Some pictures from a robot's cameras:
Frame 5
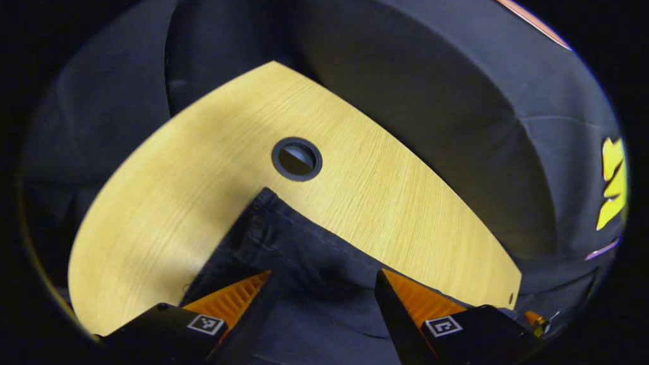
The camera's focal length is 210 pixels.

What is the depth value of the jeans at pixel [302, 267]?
~164 millimetres
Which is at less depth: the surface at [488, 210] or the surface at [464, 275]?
the surface at [464, 275]
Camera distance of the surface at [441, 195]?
~303 millimetres
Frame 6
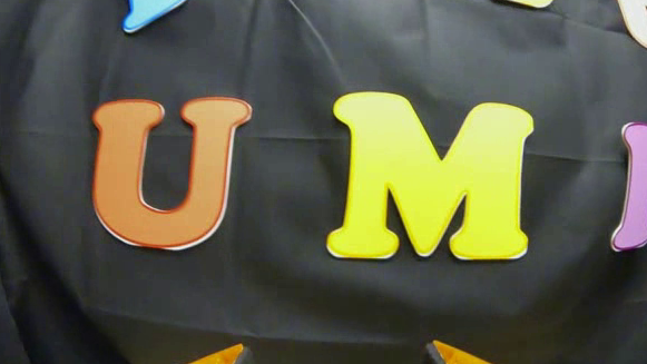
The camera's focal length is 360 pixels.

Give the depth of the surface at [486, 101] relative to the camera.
~589 millimetres
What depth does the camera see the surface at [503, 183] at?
~572 millimetres
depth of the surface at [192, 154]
~598 millimetres
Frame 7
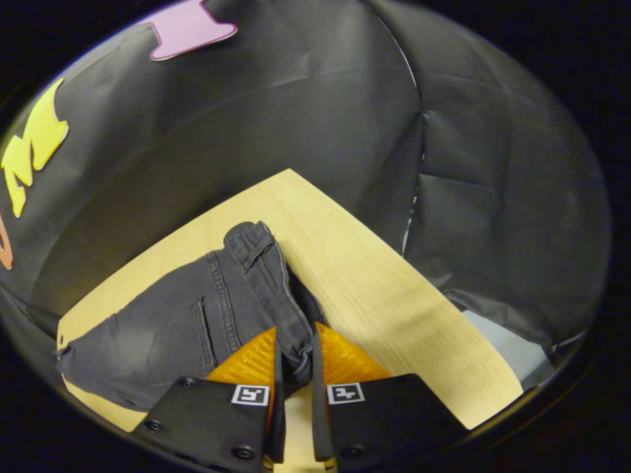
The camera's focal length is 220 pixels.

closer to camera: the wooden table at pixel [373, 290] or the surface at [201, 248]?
the wooden table at pixel [373, 290]
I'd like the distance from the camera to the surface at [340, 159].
~436 millimetres
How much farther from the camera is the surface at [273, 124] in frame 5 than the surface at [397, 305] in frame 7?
61 millimetres
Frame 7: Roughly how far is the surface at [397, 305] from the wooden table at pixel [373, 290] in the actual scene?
~27 millimetres
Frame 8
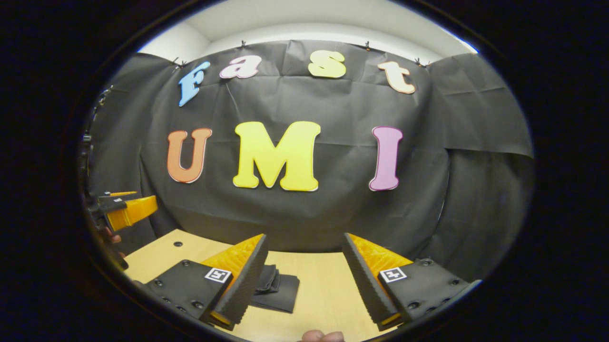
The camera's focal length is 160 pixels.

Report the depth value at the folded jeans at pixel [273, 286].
~366 millimetres
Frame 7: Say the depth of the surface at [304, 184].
~348 millimetres
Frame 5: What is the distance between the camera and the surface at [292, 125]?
~225 millimetres
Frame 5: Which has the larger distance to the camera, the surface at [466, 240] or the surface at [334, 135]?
the surface at [466, 240]
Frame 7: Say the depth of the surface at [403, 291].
~161 millimetres
